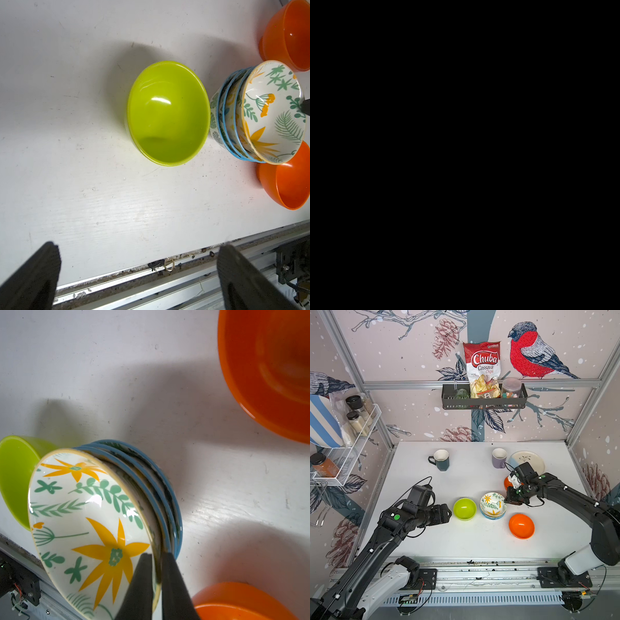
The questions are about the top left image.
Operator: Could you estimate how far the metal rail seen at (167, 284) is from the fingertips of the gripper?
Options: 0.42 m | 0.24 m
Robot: 0.24 m
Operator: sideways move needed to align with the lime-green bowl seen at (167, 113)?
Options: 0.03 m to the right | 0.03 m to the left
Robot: 0.03 m to the right
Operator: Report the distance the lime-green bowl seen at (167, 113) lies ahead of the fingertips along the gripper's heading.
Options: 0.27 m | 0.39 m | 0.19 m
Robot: 0.19 m
